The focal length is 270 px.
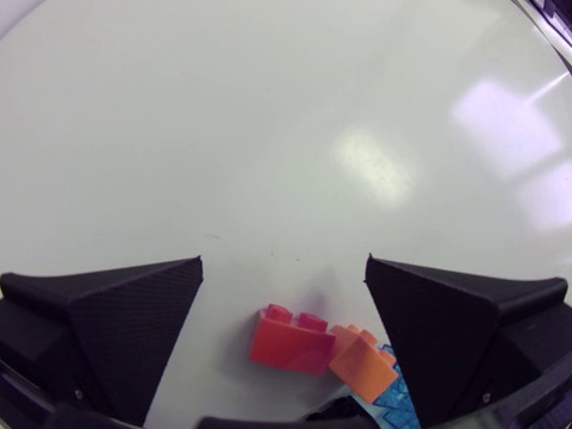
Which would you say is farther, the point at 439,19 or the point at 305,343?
the point at 439,19

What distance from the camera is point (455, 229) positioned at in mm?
155

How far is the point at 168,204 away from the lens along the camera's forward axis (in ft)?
0.445

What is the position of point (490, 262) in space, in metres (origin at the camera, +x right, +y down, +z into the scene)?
(0.149, 0.038, 0.154)

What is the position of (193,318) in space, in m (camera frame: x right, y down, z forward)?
(-0.046, 0.054, 0.125)

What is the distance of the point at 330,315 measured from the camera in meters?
0.134

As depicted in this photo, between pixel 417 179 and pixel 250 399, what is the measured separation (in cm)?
16.3

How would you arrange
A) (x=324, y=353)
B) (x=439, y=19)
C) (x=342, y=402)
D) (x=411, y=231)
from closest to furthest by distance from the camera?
(x=324, y=353) → (x=342, y=402) → (x=411, y=231) → (x=439, y=19)

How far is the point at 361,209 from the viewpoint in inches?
5.88

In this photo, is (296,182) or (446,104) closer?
(296,182)

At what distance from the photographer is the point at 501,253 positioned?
0.516 ft

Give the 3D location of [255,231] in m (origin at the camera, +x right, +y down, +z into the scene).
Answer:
(-0.016, 0.009, 0.139)

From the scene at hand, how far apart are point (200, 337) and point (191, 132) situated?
113 millimetres

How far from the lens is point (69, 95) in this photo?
0.461 ft

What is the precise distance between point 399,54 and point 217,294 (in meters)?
0.226

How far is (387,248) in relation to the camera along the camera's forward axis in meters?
0.146

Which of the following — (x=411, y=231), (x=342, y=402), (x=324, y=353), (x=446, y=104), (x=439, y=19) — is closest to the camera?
(x=324, y=353)

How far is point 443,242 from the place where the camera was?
15.2cm

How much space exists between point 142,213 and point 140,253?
21 millimetres

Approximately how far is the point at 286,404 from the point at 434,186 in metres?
0.160

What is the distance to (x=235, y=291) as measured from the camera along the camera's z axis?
5.15 inches

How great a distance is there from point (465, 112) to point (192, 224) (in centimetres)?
22.6

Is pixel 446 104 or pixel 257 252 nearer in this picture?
pixel 257 252
